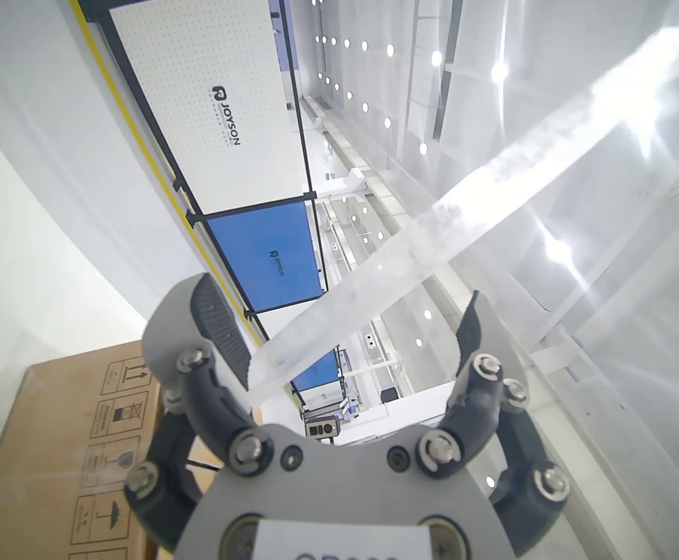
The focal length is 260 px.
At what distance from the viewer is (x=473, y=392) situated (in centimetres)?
7.6

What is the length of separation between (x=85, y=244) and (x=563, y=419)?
20.676 feet

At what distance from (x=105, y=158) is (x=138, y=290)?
2.442 ft

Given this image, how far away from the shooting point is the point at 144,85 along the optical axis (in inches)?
62.65

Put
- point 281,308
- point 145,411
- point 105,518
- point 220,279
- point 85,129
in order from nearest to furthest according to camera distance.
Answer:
point 105,518
point 145,411
point 85,129
point 220,279
point 281,308

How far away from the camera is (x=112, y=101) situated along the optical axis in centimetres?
143.5

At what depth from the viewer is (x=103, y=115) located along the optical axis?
1.333m

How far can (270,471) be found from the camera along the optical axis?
0.190 ft

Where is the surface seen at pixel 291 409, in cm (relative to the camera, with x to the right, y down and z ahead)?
(-102.6, 242.5, 467.5)

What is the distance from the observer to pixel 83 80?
118.5 centimetres

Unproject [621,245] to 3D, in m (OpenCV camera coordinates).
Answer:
(3.541, -0.439, 3.002)

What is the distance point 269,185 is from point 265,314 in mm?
1810

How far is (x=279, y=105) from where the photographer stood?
6.135ft

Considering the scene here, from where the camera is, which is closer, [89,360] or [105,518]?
[105,518]

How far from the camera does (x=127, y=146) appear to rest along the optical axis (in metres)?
1.529

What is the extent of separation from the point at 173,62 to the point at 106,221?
1.187 m

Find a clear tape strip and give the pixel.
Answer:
[423, 232]

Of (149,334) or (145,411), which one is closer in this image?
(149,334)
